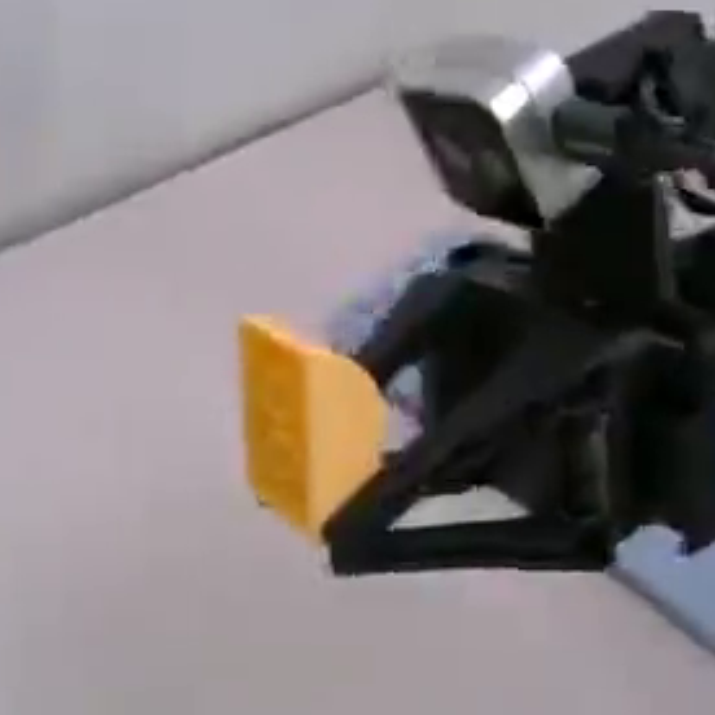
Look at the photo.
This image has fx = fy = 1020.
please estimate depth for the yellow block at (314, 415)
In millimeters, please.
225
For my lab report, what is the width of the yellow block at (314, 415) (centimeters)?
3.3
